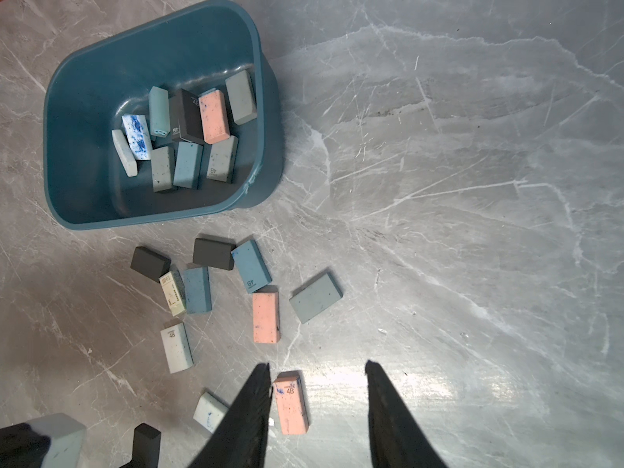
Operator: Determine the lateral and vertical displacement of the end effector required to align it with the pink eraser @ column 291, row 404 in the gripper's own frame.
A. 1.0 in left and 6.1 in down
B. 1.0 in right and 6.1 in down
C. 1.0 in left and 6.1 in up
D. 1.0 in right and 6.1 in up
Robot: A. 1.0 in left and 6.1 in down
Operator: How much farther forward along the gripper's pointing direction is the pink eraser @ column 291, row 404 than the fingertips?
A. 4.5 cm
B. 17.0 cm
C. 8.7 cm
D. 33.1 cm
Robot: C. 8.7 cm
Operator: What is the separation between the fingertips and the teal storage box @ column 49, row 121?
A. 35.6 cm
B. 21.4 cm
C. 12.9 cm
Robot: A. 35.6 cm
